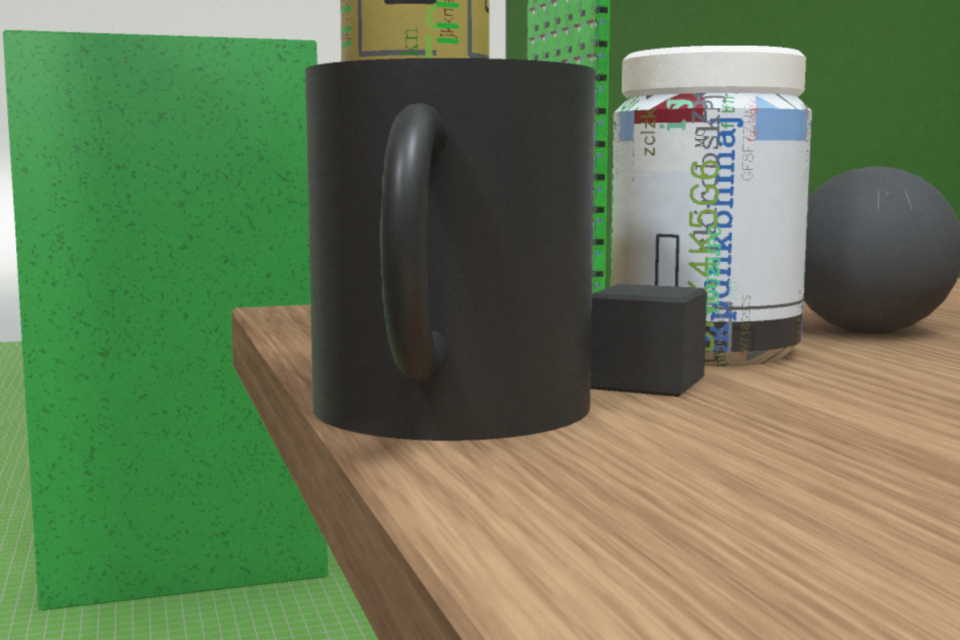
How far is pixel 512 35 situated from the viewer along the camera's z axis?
5247 millimetres

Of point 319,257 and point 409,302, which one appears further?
point 319,257

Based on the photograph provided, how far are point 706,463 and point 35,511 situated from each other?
175.2cm

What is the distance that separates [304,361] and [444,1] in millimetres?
132

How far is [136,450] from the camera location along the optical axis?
5.998 ft

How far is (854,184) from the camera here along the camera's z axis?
1.371 ft

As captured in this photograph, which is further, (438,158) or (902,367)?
(902,367)

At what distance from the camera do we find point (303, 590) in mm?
1907

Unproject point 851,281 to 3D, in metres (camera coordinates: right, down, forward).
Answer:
(0.141, -0.015, 0.411)

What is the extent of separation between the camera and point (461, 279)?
0.266m

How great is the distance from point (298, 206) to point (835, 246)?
1519 millimetres

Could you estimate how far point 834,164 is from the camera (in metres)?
3.476

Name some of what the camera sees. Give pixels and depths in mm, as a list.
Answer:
- jar (716,189): 355 mm
- mug (477,245): 265 mm

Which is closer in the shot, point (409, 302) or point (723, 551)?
point (723, 551)

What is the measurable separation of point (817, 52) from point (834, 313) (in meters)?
3.340

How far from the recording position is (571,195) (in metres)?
0.278

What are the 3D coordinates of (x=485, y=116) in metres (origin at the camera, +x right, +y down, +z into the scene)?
(0.001, -0.049, 0.261)

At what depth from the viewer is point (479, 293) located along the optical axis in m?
0.267
